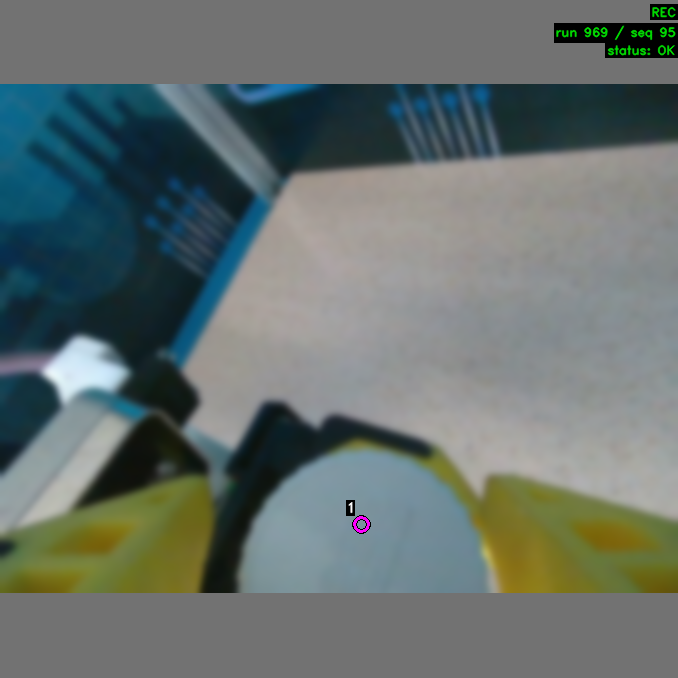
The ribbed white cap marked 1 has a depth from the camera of 0.072 m.
